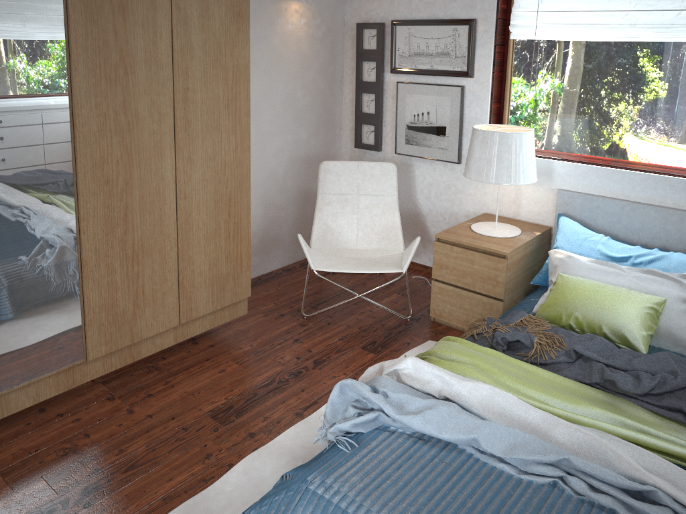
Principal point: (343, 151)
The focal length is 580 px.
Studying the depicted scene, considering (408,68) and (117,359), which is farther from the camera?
(408,68)

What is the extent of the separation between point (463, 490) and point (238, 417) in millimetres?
1107

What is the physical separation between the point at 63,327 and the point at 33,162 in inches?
26.6

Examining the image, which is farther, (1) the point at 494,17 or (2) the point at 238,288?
(1) the point at 494,17

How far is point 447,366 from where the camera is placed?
2.10 meters

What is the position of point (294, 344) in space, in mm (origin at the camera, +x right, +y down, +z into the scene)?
(-251, 1002, 3026)

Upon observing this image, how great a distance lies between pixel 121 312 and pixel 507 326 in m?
1.66

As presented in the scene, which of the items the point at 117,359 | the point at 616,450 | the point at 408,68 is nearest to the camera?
the point at 616,450

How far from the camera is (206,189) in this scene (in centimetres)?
274

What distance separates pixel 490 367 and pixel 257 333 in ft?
4.72

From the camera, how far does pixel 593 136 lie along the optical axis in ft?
11.0

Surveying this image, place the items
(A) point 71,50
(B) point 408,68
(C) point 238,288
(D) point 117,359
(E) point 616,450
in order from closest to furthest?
1. (E) point 616,450
2. (A) point 71,50
3. (D) point 117,359
4. (C) point 238,288
5. (B) point 408,68

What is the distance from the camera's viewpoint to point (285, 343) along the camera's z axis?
3037 millimetres

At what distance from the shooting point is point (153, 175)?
2.52m

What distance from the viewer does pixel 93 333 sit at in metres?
2.40

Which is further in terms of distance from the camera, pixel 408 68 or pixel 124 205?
pixel 408 68

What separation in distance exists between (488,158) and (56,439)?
7.64 feet

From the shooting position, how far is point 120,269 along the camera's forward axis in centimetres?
245

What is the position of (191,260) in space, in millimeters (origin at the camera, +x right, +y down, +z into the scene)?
(-706, 510, 2732)

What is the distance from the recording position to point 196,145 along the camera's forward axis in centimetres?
267

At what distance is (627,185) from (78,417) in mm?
2868

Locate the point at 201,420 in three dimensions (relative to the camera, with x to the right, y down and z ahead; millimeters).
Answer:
(-580, 1105, 2393)

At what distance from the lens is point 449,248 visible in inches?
125
